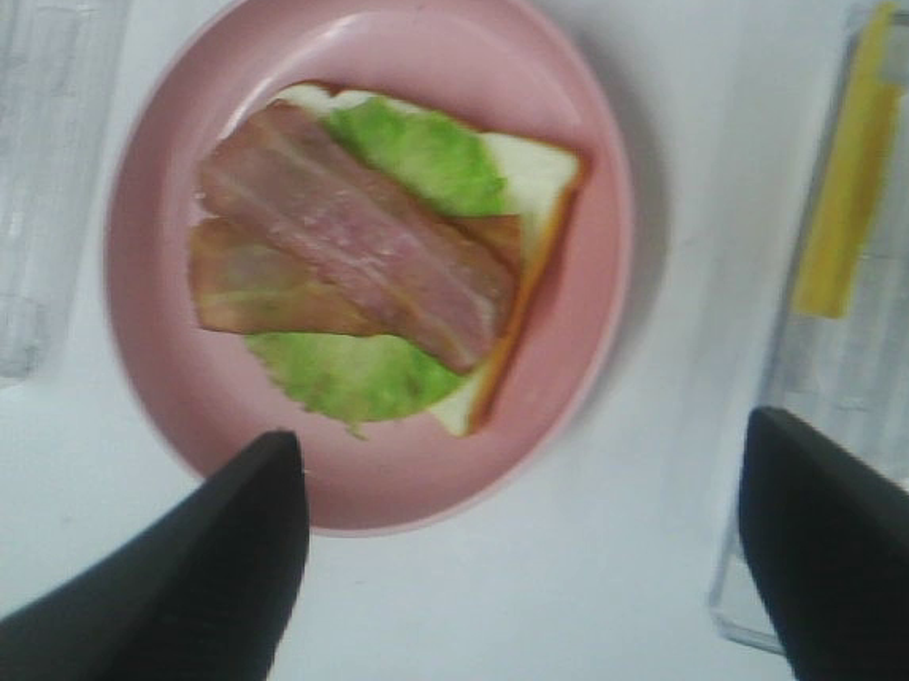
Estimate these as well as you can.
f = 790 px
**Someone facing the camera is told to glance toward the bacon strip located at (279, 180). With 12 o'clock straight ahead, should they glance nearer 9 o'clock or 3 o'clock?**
3 o'clock

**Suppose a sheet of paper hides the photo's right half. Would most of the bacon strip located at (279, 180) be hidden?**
no

